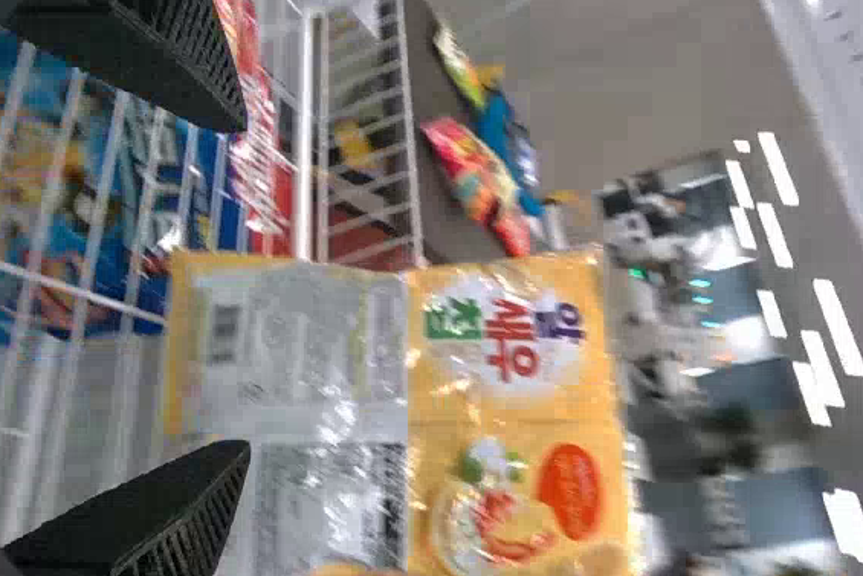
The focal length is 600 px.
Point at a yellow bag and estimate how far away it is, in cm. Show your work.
Pixel: (512, 425)
Edge pixels: (164, 422), (617, 420)
Size in pixels = √((617 - 164)² + (422 - 420)²) = 453 px
Real size ≈ 22.4 cm
Depth = focal length · real size / size in pixels = 600 · 22.4 / 453 = 29.7 cm
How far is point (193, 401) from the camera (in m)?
0.28
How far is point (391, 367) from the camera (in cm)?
29.2
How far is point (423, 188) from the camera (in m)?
1.20
